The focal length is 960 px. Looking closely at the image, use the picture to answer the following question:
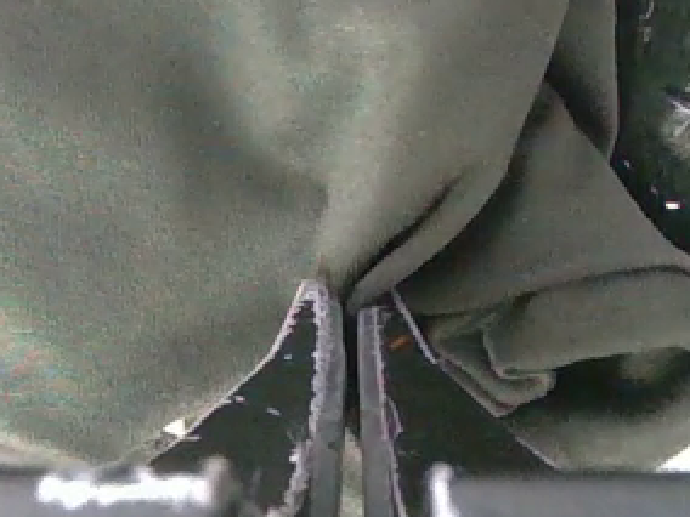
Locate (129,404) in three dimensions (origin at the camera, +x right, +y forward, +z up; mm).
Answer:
(-34, 152, -23)

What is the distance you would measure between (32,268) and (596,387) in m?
0.093

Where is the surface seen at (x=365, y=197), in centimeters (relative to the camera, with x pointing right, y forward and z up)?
(0.3, 13.6, 0.9)

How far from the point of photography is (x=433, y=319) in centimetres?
15.2

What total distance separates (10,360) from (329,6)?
0.244 feet

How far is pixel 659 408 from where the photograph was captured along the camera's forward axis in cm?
15.6

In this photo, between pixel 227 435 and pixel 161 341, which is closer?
pixel 227 435

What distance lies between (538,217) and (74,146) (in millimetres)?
72

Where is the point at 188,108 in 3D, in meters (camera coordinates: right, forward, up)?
(-0.024, 0.145, 0.023)

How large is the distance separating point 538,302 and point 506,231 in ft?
0.039

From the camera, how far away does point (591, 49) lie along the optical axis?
0.147m

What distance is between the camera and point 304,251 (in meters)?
0.146

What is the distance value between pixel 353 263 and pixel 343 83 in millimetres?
26

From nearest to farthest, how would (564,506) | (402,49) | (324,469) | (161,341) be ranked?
(564,506) → (324,469) → (402,49) → (161,341)

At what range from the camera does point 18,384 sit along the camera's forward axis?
15.2 cm

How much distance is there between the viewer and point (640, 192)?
0.518 feet

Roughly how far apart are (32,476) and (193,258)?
4.47 inches

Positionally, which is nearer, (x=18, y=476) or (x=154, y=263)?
(x=18, y=476)

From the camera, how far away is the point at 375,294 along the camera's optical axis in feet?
0.449

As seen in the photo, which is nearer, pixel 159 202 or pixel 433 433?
pixel 433 433

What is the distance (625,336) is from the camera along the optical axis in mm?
144

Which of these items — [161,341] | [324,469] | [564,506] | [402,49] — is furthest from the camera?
[161,341]

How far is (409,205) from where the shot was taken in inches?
5.35
